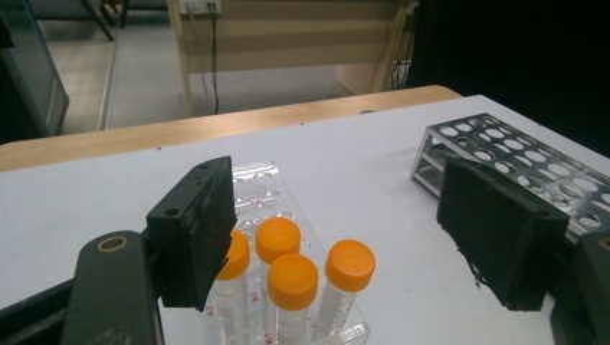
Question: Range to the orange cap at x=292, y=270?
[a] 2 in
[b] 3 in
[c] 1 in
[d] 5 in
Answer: d

